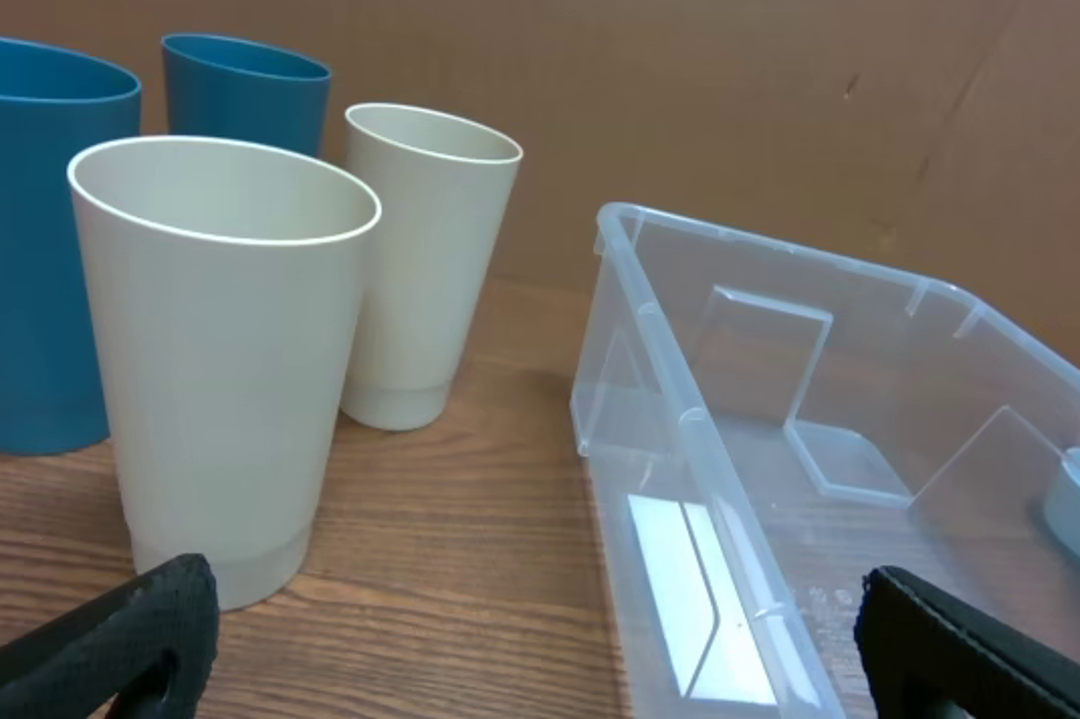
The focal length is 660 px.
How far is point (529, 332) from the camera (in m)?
0.535
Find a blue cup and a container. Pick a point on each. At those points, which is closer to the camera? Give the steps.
Blue cup: at (9, 104), depth ≈ 22.1 cm
Container: at (834, 427), depth ≈ 49.4 cm
Compare the depths: 22.1 < 49.4
Answer: blue cup
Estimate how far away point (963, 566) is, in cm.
39.5
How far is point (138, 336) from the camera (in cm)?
19.3
